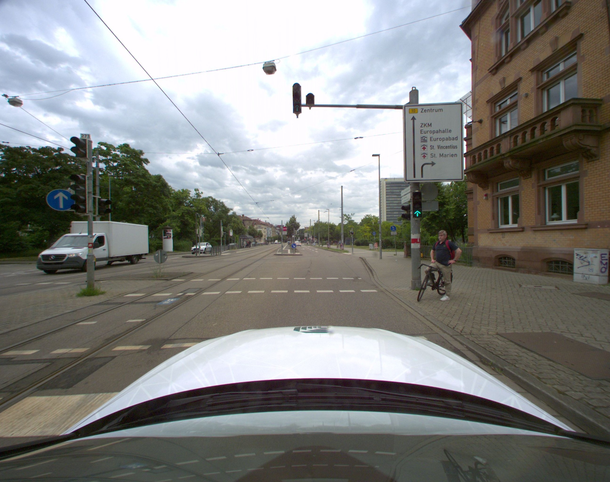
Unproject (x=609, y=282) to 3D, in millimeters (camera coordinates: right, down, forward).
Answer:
(8831, 1247, 6714)

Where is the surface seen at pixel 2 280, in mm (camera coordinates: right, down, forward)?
(-13962, 1834, 10396)

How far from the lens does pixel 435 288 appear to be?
6.28 metres

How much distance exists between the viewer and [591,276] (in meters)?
6.86

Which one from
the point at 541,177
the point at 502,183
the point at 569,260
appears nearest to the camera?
the point at 569,260

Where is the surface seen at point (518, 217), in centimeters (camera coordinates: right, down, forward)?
(874, -90, 953)

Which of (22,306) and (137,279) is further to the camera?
(137,279)

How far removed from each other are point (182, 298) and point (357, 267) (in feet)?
33.8

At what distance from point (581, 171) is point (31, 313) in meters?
15.6

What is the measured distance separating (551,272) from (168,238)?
41602 millimetres

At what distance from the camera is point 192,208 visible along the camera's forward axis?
4598 centimetres

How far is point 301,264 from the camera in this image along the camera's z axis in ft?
52.4

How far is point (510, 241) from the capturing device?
993 centimetres

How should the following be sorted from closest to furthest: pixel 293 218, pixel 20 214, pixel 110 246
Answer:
1. pixel 110 246
2. pixel 20 214
3. pixel 293 218

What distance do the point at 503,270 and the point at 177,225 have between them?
1710 inches

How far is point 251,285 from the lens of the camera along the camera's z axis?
26.2ft

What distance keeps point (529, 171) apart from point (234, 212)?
65281 millimetres

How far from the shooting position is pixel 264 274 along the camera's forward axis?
1086 cm

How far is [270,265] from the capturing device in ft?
49.8

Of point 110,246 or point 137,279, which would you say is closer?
point 137,279

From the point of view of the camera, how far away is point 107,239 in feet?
47.9

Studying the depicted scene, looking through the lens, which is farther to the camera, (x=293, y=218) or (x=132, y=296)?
(x=293, y=218)

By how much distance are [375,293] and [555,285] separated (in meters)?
5.30
